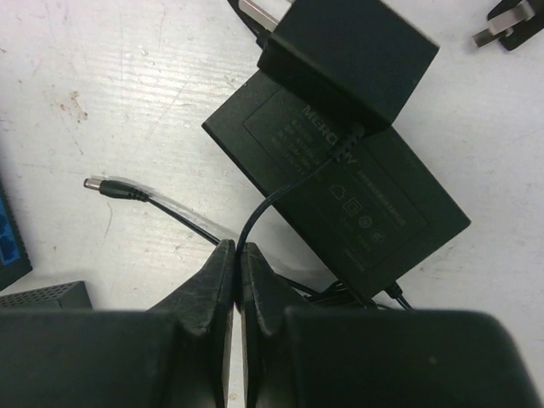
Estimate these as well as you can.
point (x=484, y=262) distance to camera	197 mm.
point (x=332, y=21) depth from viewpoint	118 mm.
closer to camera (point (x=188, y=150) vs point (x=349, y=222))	Point (x=349, y=222).
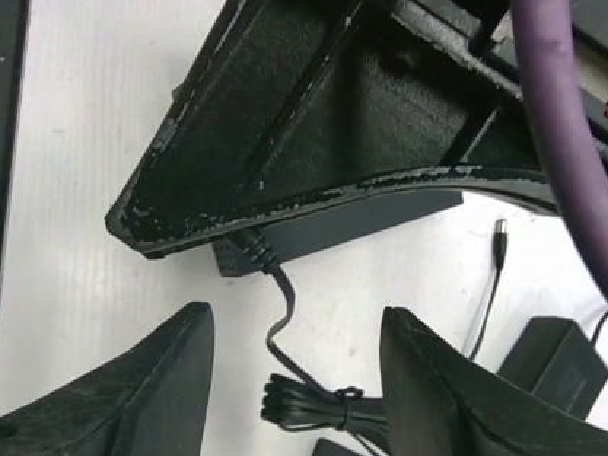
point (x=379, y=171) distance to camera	149 mm.
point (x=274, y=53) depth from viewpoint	146 mm.
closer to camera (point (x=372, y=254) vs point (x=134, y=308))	Point (x=134, y=308).
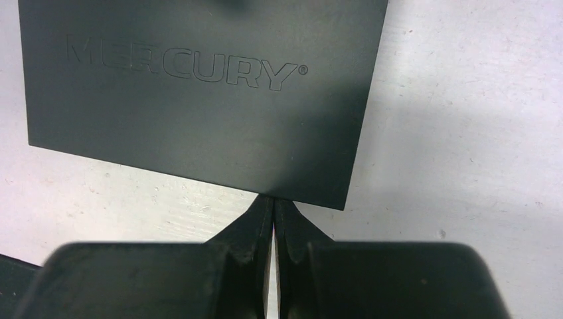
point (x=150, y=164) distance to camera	131 mm.
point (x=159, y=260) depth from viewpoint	32 mm.
